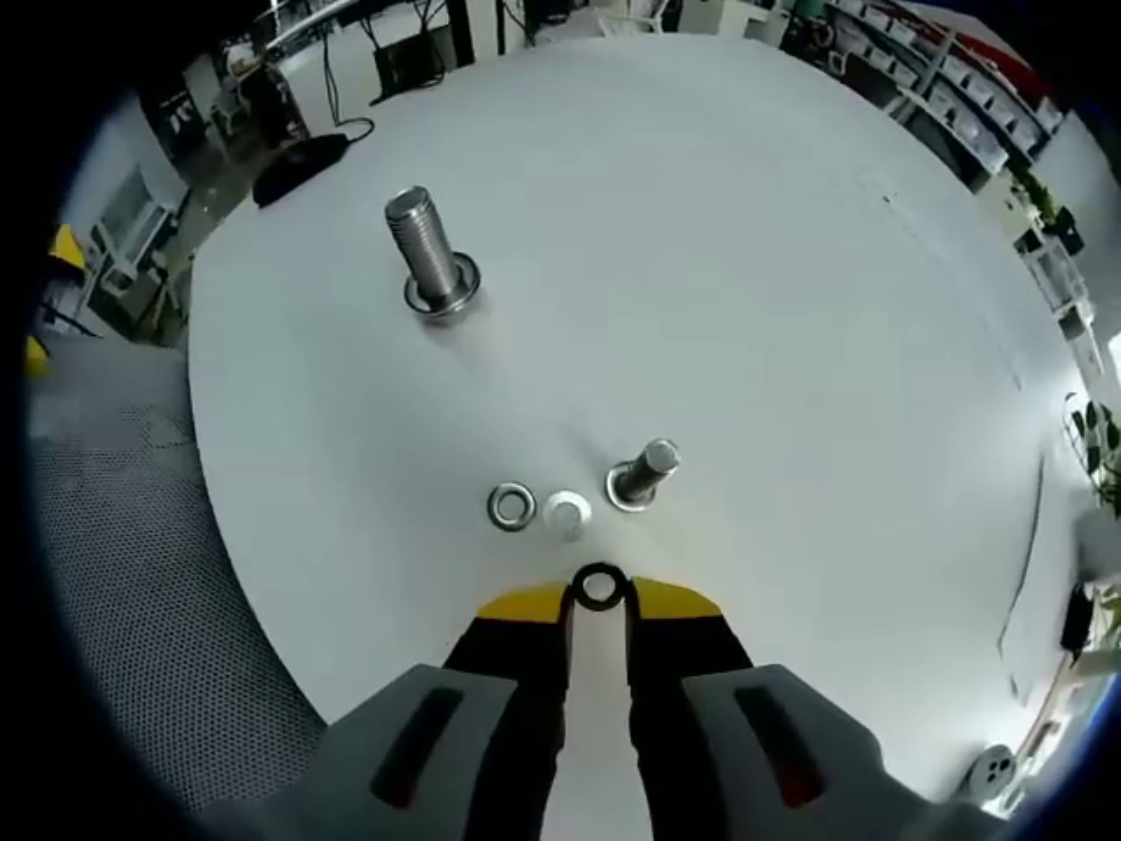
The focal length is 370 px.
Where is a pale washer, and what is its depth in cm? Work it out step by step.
Location: (566, 512)
Edge pixels: (549, 499), (585, 527)
Apparent size = sqrt((585 - 549)^2 + (527 - 499)^2) = 46 px
Physical size: about 1.8 cm
Distance = focal length * physical size / apparent size = 370 * 1.8 / 46 = 14.5 cm
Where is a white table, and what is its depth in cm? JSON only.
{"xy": [771, 281], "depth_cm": 18.3}
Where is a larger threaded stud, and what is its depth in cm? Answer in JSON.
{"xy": [428, 256], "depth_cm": 13.1}
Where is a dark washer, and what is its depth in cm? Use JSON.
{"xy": [598, 587], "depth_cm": 13.3}
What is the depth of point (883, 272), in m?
0.195
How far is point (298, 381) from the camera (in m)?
0.161
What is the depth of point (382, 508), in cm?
14.3
